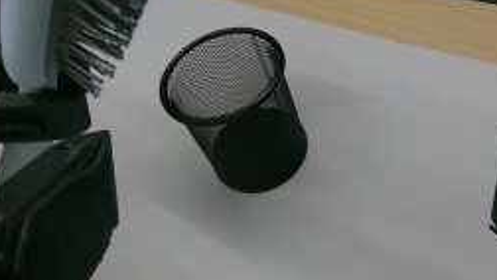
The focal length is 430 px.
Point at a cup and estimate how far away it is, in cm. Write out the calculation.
Location: (223, 89)
Endpoints: (195, 42), (295, 171)
Size in the image = √((295 - 195)² + (171 - 42)²) = 163 px
Real size ≈ 12.6 cm
Distance from the camera = focal length · real size / size in the image = 430 · 12.6 / 163 = 33.2 cm
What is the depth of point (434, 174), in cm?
31.0
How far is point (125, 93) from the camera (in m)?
0.460
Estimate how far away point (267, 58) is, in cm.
31.7
